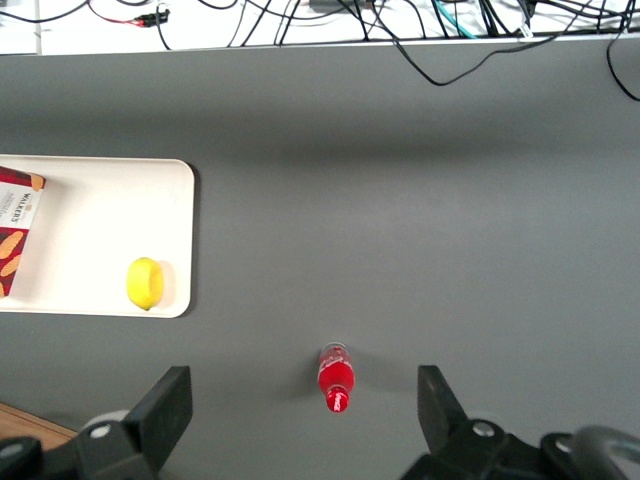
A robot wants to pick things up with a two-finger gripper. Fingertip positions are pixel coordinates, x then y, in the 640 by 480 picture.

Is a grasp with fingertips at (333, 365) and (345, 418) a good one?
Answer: Yes

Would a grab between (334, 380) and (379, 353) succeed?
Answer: No

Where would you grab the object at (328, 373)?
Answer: [[312, 403], [358, 377]]

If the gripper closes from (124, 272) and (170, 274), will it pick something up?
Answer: Yes

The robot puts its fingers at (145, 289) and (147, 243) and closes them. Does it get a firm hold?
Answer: No

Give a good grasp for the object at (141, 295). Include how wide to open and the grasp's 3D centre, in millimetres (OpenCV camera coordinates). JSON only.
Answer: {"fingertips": [[122, 293], [172, 292]], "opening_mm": 82, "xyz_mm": [-293, 87, 634]}

